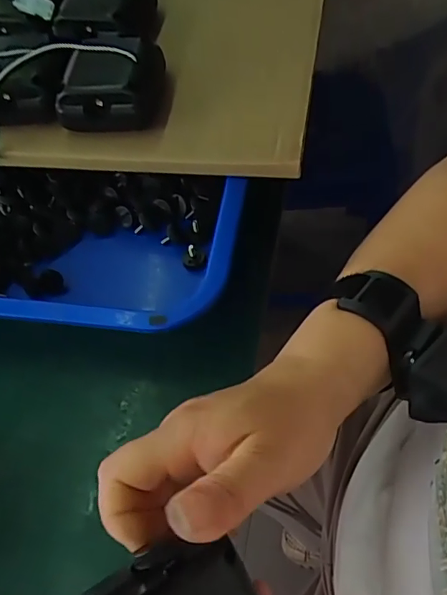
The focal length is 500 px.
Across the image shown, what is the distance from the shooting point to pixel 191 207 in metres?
0.370

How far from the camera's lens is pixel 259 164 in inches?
12.61

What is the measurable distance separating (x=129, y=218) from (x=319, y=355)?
7.63 inches

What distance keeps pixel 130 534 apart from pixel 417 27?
1028mm

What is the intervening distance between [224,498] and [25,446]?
0.577 feet

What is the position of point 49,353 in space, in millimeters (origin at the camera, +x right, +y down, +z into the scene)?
(-115, 38, 330)

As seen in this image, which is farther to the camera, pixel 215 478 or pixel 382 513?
pixel 382 513

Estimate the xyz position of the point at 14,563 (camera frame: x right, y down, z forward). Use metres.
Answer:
(-0.116, 0.148, 0.267)

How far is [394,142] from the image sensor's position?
3.434 feet

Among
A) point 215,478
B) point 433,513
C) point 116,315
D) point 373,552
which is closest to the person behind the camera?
point 215,478

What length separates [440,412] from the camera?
23.8 cm

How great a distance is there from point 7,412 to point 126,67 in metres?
0.237

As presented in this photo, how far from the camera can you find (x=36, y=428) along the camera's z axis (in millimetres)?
305

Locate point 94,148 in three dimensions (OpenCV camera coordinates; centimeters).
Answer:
(-8.6, -9.9, 34.6)

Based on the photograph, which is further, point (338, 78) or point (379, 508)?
point (338, 78)

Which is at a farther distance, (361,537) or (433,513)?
(361,537)

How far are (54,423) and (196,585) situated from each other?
0.549ft

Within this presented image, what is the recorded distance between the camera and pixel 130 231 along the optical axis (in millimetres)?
374

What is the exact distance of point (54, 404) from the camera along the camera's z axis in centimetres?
31.3

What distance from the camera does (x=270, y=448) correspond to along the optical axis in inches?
7.67

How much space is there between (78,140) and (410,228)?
227 mm

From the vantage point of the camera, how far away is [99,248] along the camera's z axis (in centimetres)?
36.9

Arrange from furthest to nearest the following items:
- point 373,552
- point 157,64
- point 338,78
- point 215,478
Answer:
1. point 338,78
2. point 157,64
3. point 373,552
4. point 215,478
